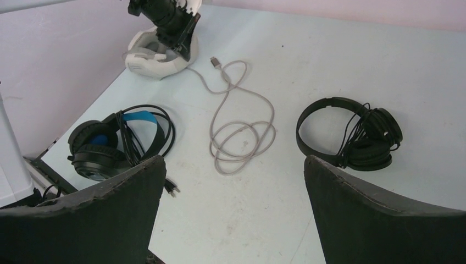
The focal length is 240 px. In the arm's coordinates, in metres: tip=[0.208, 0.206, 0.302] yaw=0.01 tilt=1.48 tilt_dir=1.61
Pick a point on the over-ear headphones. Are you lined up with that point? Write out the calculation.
Over-ear headphones: at (99, 161)
Spot straight below the gripper: (283, 239)
Offset right in the picture ≈ -0.334 m
Offset up in the picture ≈ 0.140 m
Picture right, in the arm's axes = (cos(yaw), sin(yaw)) = (cos(0.01), sin(0.01)) = (1.000, 0.010)
Picture up, in the arm's axes = (-sin(yaw), cos(yaw)) = (-0.010, 1.000)
Move = offset right · picture right + offset up · picture up = -0.334 · (1.000, 0.010) + 0.140 · (-0.010, 1.000) = (-0.335, 0.137) m
Goal = tip + move = (0.208, 0.206) + (-0.335, 0.137) = (-0.127, 0.343) m
Length of the move = √((-0.335)² + 0.137²) = 0.362 m
Lined up (within 0.02 m)? 0.362 ≥ 0.02, so no
